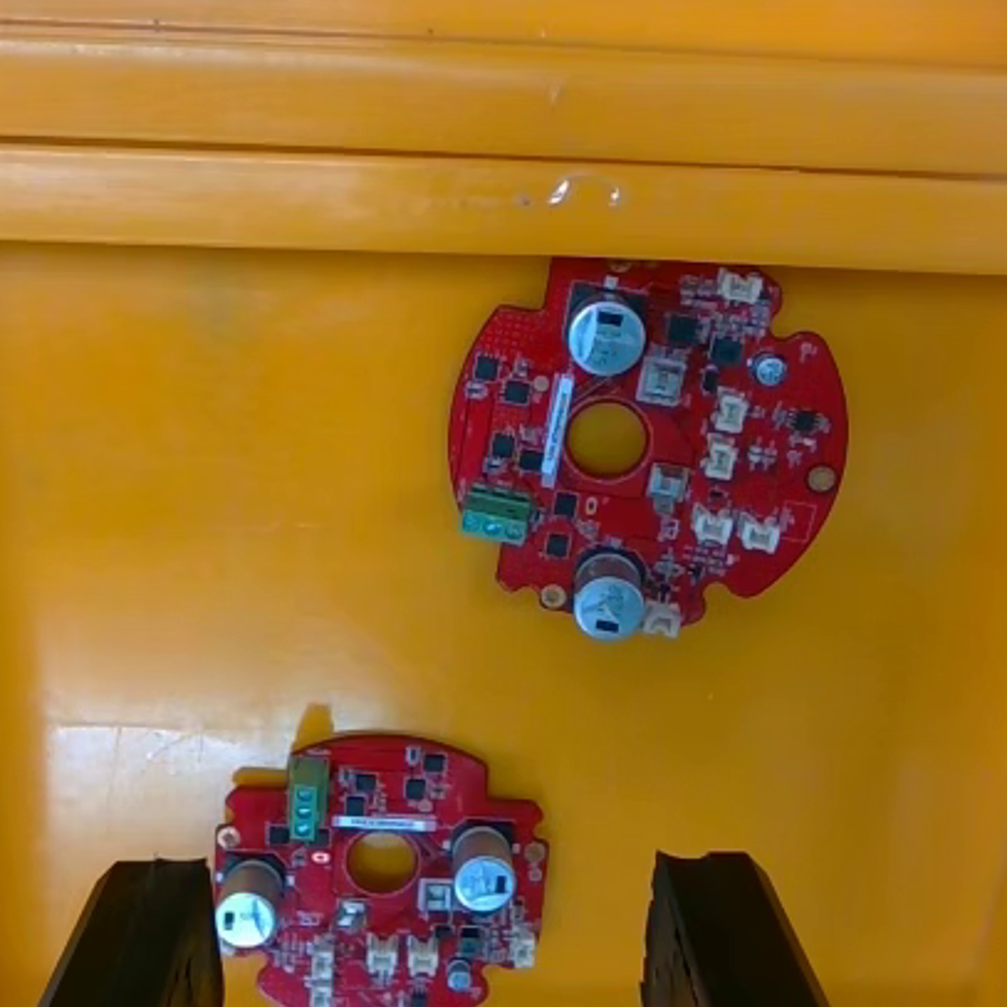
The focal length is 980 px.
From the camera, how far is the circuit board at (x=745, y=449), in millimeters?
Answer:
About 221 millimeters.
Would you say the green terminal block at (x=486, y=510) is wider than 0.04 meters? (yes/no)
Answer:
no
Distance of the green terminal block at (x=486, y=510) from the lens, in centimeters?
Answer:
It's roughly 22.6 centimeters from the lens.
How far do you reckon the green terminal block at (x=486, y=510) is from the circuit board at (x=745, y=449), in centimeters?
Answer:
roughly 6.1 centimeters
